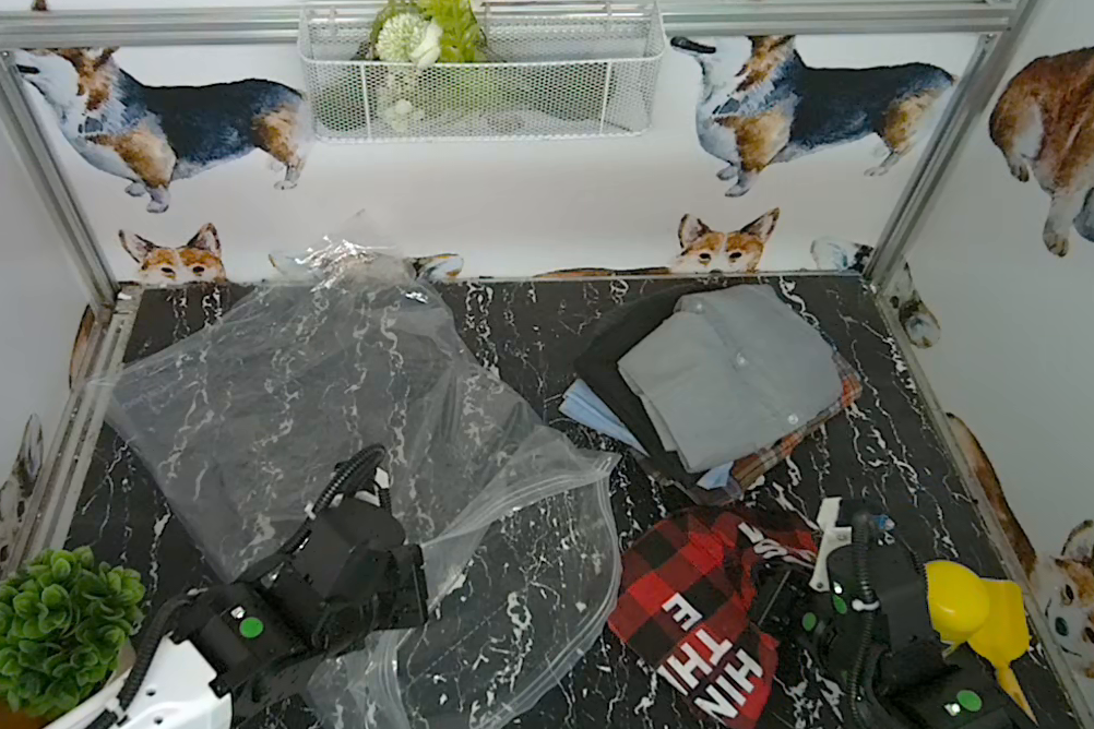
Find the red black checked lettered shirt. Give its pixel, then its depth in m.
(681, 599), 0.880 m
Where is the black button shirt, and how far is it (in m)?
(591, 323), 1.196 m
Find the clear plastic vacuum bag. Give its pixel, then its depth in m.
(254, 393), 1.116 m
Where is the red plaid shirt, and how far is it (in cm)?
(749, 470), 101.2 cm
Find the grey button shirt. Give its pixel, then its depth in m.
(720, 377), 0.966 m
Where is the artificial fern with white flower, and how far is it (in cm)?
(435, 28), 83.2 cm
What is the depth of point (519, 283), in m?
1.252
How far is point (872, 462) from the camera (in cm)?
103.7
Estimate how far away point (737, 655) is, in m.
0.822
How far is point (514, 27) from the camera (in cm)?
93.4
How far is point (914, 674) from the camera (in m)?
0.616
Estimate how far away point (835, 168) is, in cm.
114.0
